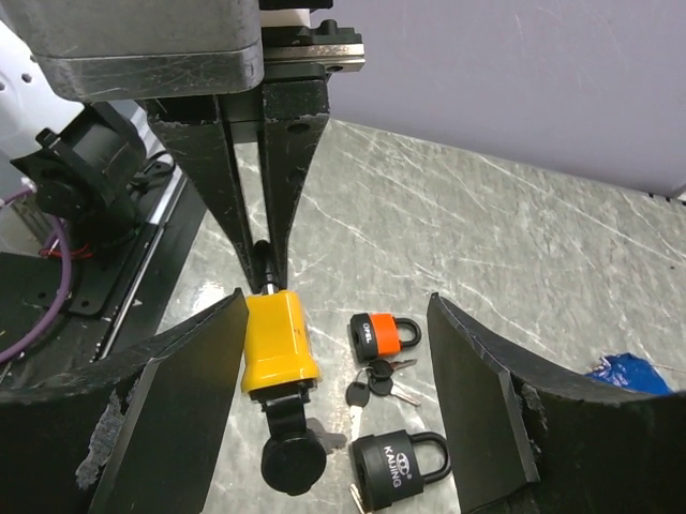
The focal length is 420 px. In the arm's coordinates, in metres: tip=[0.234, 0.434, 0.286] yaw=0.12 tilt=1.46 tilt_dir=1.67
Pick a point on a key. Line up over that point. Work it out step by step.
Key: pixel (382, 388)
Going straight down, the gripper lands at: (288, 440)
Error right in the image ≈ 0.086 m
Error up in the image ≈ 0.051 m
Image right, in the arm's axes = (cos(yaw), sin(yaw)) = (cos(0.12), sin(0.12)) = (0.993, 0.120)
Image up, in the arm's axes = (-sin(yaw), cos(yaw)) = (-0.120, 0.993)
Move = error right * image right + error up * image up = 0.086 * (0.993, 0.120) + 0.051 * (-0.120, 0.993) = (0.079, 0.061) m
Target = tip + move = (0.234, 0.434) + (0.079, 0.061) = (0.313, 0.495) m
Distance to move = sqrt(0.079^2 + 0.061^2) = 0.100 m
Lined up before moving (within 0.02 m)? 0.100 >= 0.02, so no
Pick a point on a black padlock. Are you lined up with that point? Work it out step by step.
Black padlock: pixel (384, 459)
Going straight down, the gripper lands at: (288, 440)
Error right in the image ≈ 0.081 m
Error up in the image ≈ -0.016 m
Image right, in the arm's axes = (cos(yaw), sin(yaw)) = (cos(0.12), sin(0.12)) = (0.993, 0.120)
Image up, in the arm's axes = (-sin(yaw), cos(yaw)) = (-0.120, 0.993)
Move = error right * image right + error up * image up = 0.081 * (0.993, 0.120) + (-0.016) * (-0.120, 0.993) = (0.082, -0.006) m
Target = tip + move = (0.234, 0.434) + (0.082, -0.006) = (0.316, 0.428) m
Distance to move = sqrt(0.082^2 + (-0.006)^2) = 0.082 m
Lined up (within 0.02 m)? 0.082 >= 0.02, so no
